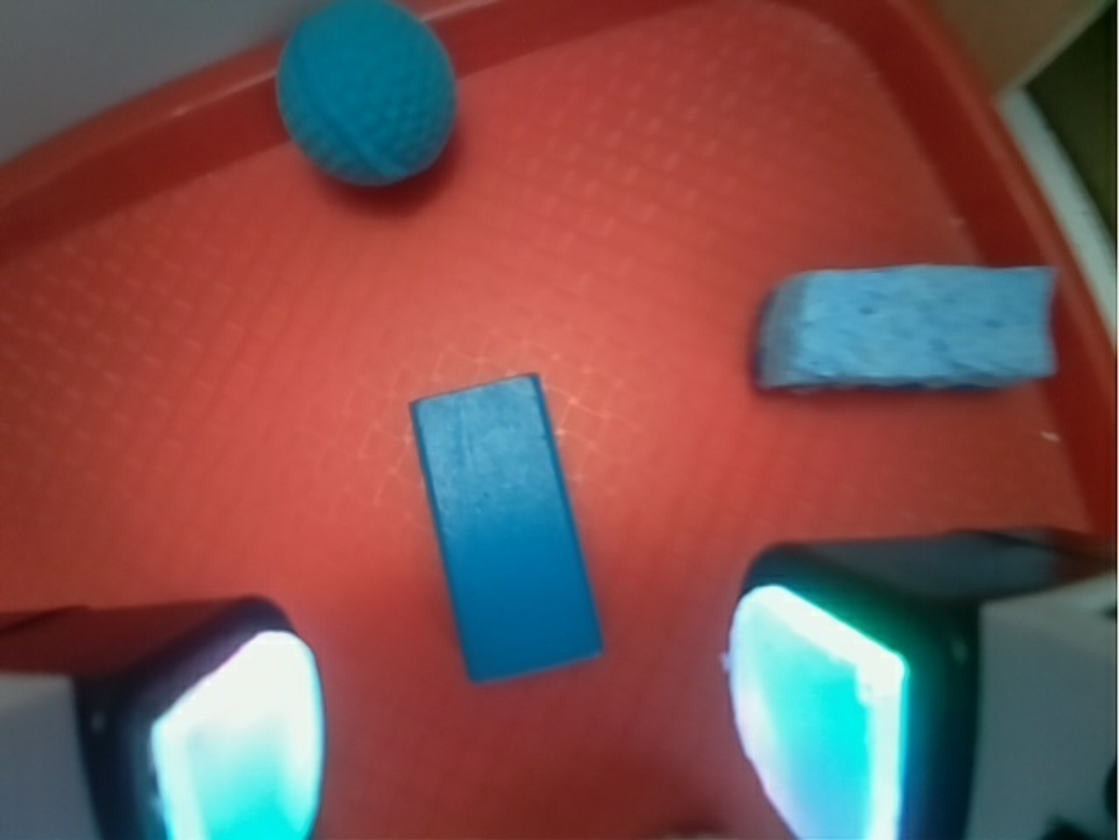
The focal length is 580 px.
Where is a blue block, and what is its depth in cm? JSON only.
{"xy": [527, 613], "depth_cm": 11.7}
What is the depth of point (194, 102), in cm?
13.4
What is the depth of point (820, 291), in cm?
12.2
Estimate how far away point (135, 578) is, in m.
0.132
